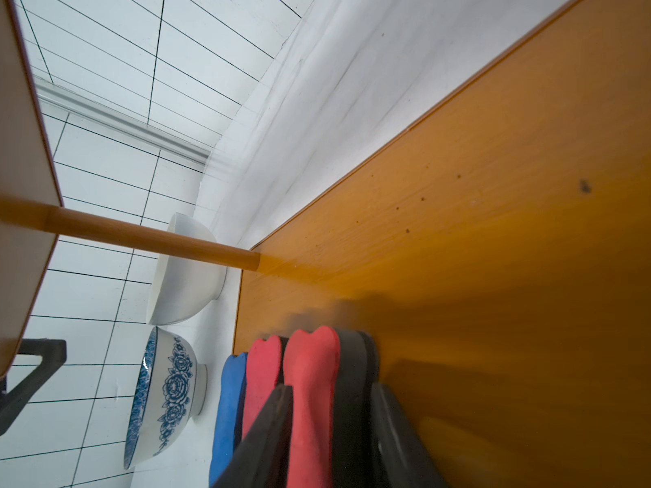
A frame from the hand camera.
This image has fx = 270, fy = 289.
range to the plain white bowl @ (188, 271): 28.2 cm
distant one of the spot at pixel (649, 130), the spot at pixel (488, 101): the spot at pixel (488, 101)
which nearer the spot at pixel (489, 292) vs the spot at pixel (312, 182): the spot at pixel (489, 292)
depth of the spot at pixel (604, 217): 6.2 cm
camera range to the spot at pixel (250, 469): 6.1 cm
lens-to-spot at pixel (285, 421) distance: 8.1 cm
est. distance the spot at pixel (488, 101) to the plain white bowl @ (188, 271): 28.1 cm
